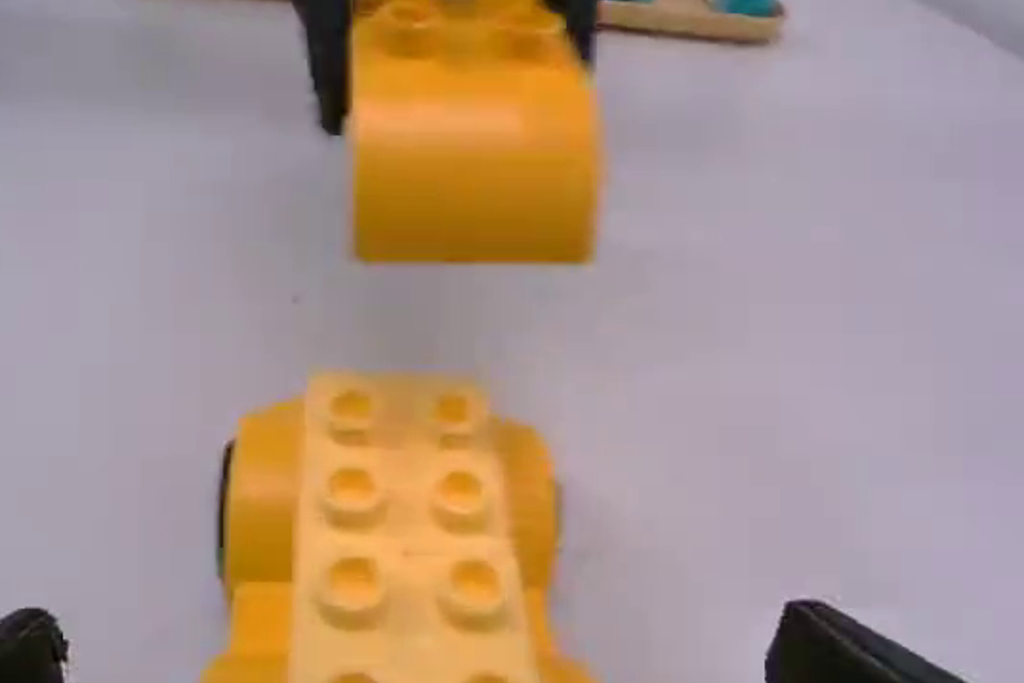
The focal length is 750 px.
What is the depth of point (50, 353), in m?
0.183
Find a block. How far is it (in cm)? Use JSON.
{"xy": [470, 155], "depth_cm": 9.3}
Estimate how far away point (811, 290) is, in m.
0.239
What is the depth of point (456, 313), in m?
0.211
